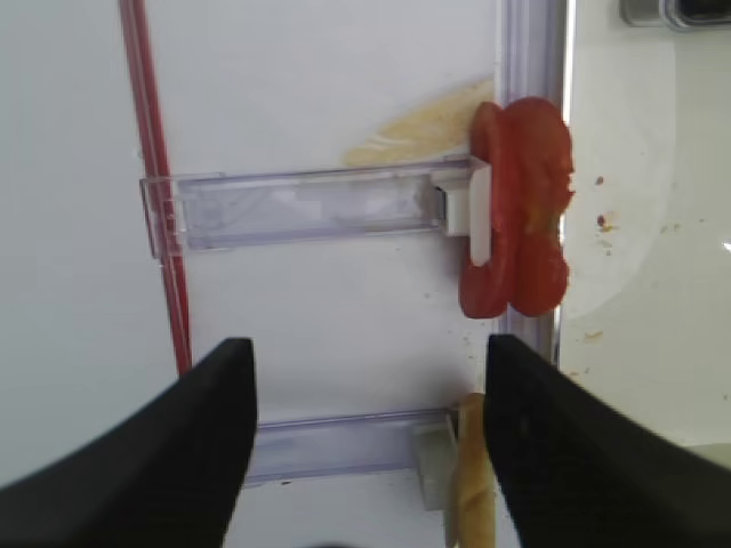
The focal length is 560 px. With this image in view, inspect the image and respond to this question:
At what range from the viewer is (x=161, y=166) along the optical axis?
26.3cm

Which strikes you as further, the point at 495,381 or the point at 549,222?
the point at 549,222

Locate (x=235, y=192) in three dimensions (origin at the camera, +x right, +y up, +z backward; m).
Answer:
(-0.063, 0.026, -0.267)

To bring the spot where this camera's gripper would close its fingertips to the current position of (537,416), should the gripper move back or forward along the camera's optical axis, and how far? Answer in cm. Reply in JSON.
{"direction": "back", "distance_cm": 3.5}

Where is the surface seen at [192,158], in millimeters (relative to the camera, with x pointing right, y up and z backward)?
(-82, 42, -263)

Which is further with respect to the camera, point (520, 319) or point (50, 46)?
point (520, 319)

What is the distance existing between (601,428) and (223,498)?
58 mm

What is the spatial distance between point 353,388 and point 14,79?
0.217 m

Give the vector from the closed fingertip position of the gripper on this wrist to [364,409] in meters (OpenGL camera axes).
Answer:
(-0.002, -0.059, -0.181)

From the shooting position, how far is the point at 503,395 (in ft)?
0.321

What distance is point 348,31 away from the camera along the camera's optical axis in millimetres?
249

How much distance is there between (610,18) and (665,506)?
0.242 m

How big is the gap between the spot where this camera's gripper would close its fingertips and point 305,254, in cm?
16.1

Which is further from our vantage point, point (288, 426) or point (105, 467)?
point (288, 426)

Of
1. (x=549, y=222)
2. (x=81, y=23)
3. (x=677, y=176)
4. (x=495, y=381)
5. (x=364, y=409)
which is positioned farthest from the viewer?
(x=364, y=409)

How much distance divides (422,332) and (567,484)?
221mm

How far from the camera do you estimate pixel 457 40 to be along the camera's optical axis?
251mm

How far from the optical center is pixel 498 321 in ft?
0.952

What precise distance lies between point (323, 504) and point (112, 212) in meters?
0.195

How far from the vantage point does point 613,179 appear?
26.9 cm

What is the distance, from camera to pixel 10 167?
0.859 ft

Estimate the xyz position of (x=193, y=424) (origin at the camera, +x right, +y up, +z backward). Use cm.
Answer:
(-2.6, -2.6, -8.3)

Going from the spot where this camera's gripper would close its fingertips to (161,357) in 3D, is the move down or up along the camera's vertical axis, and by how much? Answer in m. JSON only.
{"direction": "down", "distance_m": 0.029}

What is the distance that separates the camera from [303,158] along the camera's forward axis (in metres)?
0.264

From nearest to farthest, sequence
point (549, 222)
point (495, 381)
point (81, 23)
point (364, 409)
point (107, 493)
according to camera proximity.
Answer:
point (107, 493) → point (495, 381) → point (549, 222) → point (81, 23) → point (364, 409)

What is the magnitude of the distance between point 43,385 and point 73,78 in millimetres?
157

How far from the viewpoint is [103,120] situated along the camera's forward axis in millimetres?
257
